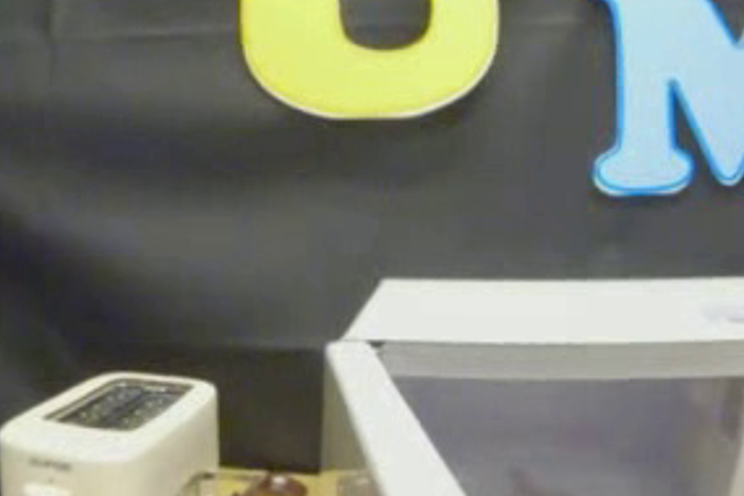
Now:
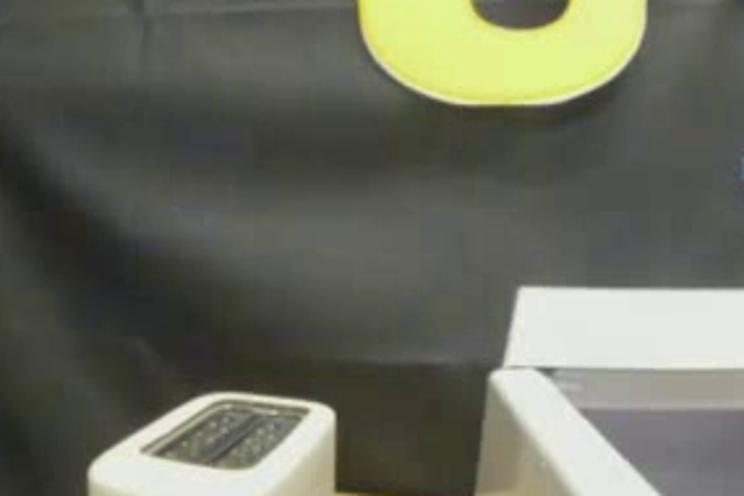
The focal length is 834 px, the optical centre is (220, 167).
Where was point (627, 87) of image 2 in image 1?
[485, 100]
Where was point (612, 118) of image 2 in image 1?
[473, 128]
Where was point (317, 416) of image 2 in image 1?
[199, 391]
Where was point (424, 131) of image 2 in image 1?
[304, 141]
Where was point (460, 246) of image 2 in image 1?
[333, 244]
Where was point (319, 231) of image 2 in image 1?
[205, 230]
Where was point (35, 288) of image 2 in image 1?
out of view
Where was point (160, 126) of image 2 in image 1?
[64, 138]
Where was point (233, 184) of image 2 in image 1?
[129, 189]
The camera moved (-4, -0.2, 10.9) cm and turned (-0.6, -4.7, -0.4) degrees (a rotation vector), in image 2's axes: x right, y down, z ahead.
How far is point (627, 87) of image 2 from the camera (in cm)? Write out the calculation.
In image 1: (485, 100)
Lens distortion: too large to triangulate
Depth: about 77.8 cm
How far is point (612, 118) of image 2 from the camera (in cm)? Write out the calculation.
In image 1: (473, 128)
Lens distortion: too large to triangulate
Depth: about 78.2 cm
